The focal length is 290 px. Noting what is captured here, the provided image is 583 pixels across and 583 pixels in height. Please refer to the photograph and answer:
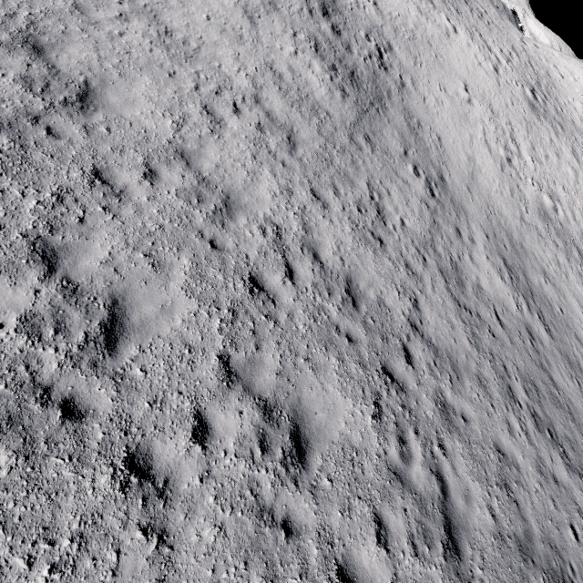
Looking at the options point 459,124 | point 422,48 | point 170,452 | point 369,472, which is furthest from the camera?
point 422,48

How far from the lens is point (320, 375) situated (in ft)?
21.9

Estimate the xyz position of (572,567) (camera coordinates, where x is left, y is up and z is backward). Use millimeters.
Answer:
(-7230, -7090, -7500)

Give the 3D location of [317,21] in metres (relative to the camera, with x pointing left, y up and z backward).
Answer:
(-1.24, 12.91, -13.94)

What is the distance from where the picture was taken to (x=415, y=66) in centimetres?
1741

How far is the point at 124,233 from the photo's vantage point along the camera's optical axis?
6.07m

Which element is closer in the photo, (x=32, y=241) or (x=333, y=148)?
(x=32, y=241)

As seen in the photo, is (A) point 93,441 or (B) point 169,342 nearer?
(A) point 93,441

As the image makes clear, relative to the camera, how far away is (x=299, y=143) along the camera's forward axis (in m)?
10.2

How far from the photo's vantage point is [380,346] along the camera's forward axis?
7914 millimetres

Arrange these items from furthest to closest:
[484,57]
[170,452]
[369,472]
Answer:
[484,57], [369,472], [170,452]

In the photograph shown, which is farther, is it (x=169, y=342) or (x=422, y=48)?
(x=422, y=48)

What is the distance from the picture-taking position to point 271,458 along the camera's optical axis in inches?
214

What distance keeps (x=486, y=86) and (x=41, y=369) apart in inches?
1195

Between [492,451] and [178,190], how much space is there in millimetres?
10854

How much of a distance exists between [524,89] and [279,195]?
29.7m

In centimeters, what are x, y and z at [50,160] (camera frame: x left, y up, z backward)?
(498, 270, -603)

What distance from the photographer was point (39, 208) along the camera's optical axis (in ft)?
18.2

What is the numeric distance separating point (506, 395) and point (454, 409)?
2.80 m

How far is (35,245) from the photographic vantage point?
17.2 ft

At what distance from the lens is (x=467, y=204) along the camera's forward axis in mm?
14367

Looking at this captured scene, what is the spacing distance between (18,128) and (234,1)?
34.0ft

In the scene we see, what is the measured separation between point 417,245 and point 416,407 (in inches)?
238
